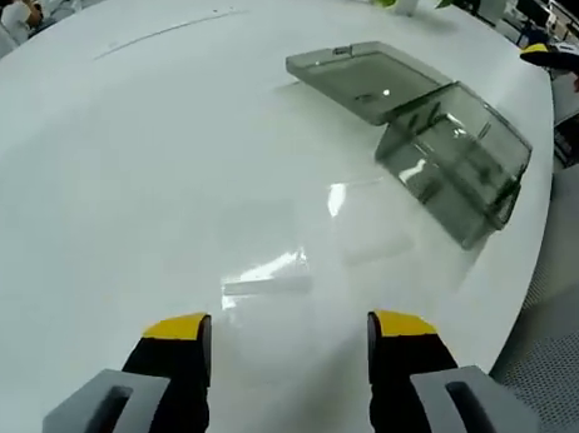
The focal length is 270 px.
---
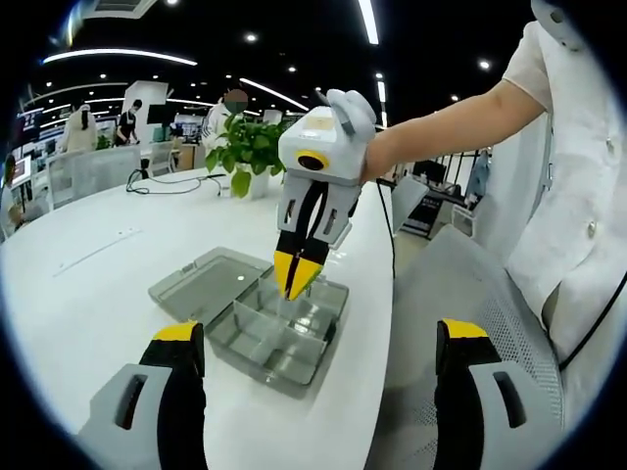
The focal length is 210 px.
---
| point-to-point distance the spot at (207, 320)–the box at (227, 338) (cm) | 3.1 |
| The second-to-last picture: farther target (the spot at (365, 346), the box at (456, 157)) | box at (456, 157) |
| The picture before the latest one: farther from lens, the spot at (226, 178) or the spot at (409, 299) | spot at (226, 178) |
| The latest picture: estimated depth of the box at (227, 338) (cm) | 20.1 |
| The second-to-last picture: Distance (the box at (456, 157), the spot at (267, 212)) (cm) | 19.7 |
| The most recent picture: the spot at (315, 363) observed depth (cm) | 20.3 |
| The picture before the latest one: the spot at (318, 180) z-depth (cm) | 18.9 |
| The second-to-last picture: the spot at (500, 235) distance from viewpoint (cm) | 18.4 |
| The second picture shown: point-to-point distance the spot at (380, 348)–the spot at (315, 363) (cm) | 9.4 |
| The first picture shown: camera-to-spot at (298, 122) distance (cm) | 21.9 |
